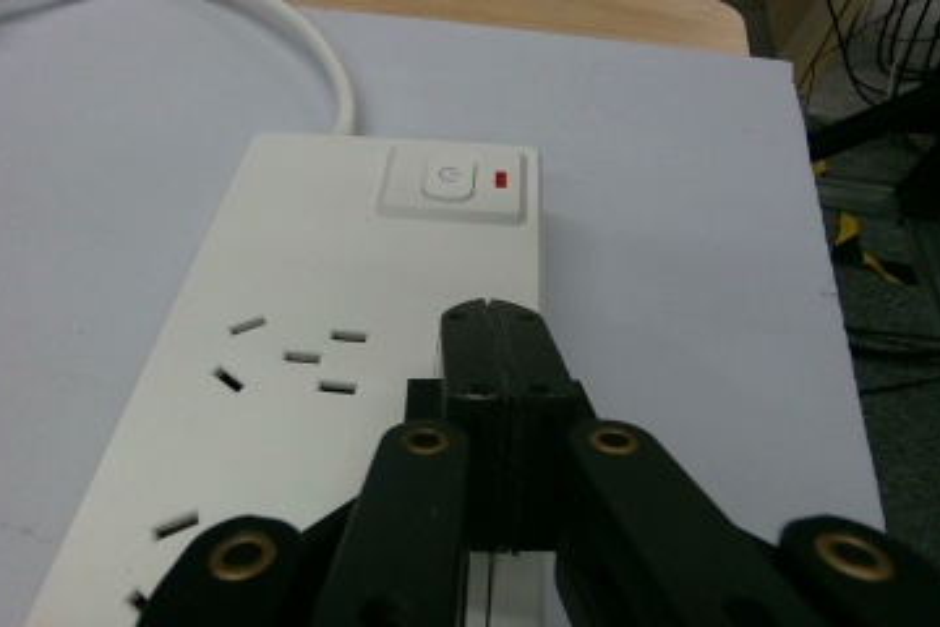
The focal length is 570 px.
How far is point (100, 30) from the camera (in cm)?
25.1
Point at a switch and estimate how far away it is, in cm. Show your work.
Location: (453, 165)
Edges: (426, 176), (473, 176)
Size in the image = 473 - 426 = 47 px
True size ≈ 1.2 cm
Distance from the camera = focal length · true size / size in the image = 570 · 1.2 / 47 = 14.6 cm
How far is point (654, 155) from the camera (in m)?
0.194
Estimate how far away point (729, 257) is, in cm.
16.6
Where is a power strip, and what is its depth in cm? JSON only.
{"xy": [372, 231], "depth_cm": 14.2}
